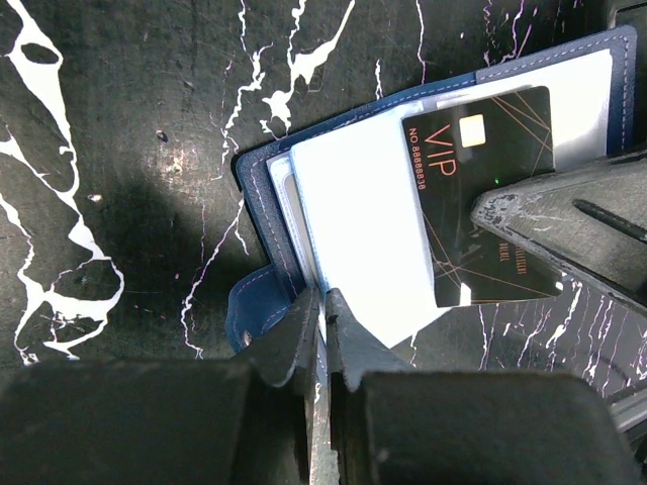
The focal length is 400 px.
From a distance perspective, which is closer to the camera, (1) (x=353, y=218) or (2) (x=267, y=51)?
(2) (x=267, y=51)

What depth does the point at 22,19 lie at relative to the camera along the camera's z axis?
95mm

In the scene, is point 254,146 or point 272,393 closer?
point 272,393

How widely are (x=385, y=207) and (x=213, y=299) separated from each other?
0.07m

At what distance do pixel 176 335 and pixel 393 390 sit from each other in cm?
11.7

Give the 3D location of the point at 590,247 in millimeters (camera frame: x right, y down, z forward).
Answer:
(99, 0, 145)

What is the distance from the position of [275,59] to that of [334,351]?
3.76 inches

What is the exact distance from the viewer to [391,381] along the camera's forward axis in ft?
0.11

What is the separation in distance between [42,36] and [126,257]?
0.06m

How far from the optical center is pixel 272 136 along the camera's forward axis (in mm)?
134

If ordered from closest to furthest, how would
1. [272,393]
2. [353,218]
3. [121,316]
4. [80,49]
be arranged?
[272,393] → [80,49] → [121,316] → [353,218]

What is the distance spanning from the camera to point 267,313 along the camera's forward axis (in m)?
0.15

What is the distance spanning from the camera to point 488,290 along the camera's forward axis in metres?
0.17

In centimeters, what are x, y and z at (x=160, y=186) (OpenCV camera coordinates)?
(-5.0, -1.8, 12.0)

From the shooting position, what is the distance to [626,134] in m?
0.15

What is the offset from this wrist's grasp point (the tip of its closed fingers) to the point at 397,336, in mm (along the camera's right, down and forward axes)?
(34, 20, 23)

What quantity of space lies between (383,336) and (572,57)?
0.13 metres

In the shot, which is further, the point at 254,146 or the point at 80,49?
the point at 254,146

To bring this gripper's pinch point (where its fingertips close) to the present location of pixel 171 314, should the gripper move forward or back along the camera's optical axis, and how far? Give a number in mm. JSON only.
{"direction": "back", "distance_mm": 18}

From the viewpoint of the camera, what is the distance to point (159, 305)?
0.13 m

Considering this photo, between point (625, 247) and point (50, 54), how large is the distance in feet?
0.62

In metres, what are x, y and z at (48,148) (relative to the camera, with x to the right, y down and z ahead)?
(-0.074, -0.026, 0.104)

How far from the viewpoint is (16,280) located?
107mm

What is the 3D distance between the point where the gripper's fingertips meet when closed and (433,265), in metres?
0.05

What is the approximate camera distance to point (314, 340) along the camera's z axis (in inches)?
3.63

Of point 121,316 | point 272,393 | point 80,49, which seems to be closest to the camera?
point 272,393

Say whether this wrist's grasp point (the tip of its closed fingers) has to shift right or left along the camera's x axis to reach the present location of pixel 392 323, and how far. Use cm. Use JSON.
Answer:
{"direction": "right", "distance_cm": 3.1}
